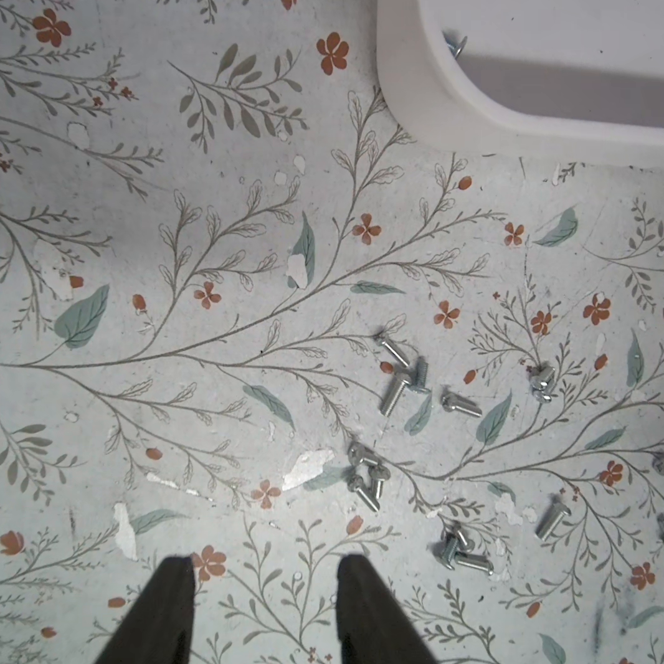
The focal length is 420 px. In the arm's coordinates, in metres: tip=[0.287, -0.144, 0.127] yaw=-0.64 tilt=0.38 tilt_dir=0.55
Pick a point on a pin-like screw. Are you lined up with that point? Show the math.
Pin-like screw: at (560, 511)
Going straight down, the gripper lands at: (240, 417)
Error right in the picture ≈ 0.181 m
Error up in the picture ≈ -0.057 m
Picture right, in the arm's axes = (cos(yaw), sin(yaw)) = (cos(-0.64), sin(-0.64)) = (0.802, -0.597)
Picture up, in the arm's axes = (-sin(yaw), cos(yaw)) = (0.597, 0.802)
Move = error right × picture right + error up × picture up = 0.181 × (0.802, -0.597) + (-0.057) × (0.597, 0.802) = (0.111, -0.154) m
Target = tip + move = (0.287, -0.144) + (0.111, -0.154) = (0.398, -0.298) m
Length of the move = √(0.111² + (-0.154)²) = 0.190 m
Lined up (within 0.02 m)? 0.190 ≥ 0.02, so no
